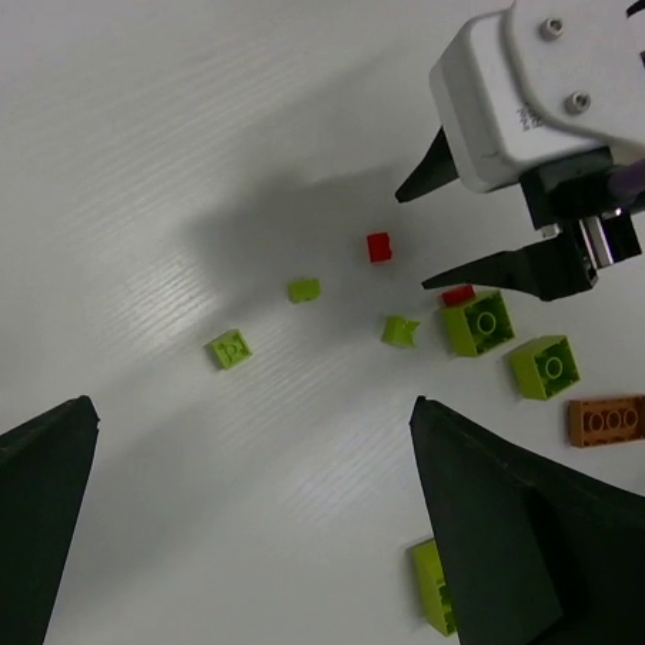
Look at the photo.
**Question:** Looking at this image, is the orange-brown brick seen at column 615, row 420 placed to the right or the left of the tiny red plastic lego brick seen at column 377, row 241?
**Answer:** right

**Question:** Is the green brick seen at column 545, row 367 narrow enough for the fingers, given they open to 60mm?
**Answer:** Yes.

**Question:** relative to the tiny red plastic lego brick seen at column 377, row 241, is the orange-brown brick seen at column 615, row 420 down or up in the photo
**Answer:** down

**Question:** How do I get the green brick seen at column 545, row 367 to the location of the small square yellow-green lego brick seen at column 231, row 350? Answer in camera directions: left/right, up/down, forward/back. Measure in millimeters. Count right and up and forward as positive.
**Answer:** [-190, 11, -54]

